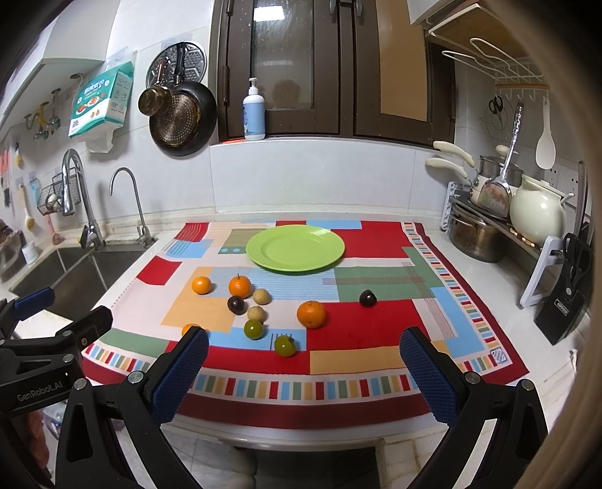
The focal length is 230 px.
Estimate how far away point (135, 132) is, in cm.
50.1
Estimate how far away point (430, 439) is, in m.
0.166
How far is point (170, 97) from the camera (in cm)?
42.6
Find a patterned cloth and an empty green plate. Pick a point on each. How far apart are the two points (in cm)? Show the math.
Patterned cloth: pixel (376, 323), depth ~ 33.4 cm
Empty green plate: pixel (295, 248), depth ~ 53.2 cm
Offset in the image plane ~ 17.9 cm
Depth offset = 53.2 - 33.4 = 19.8 cm
Straight-line distance = sqrt(offset in the image plane**2 + depth offset**2) = sqrt(17.9**2 + 19.8**2) = 26.7 cm
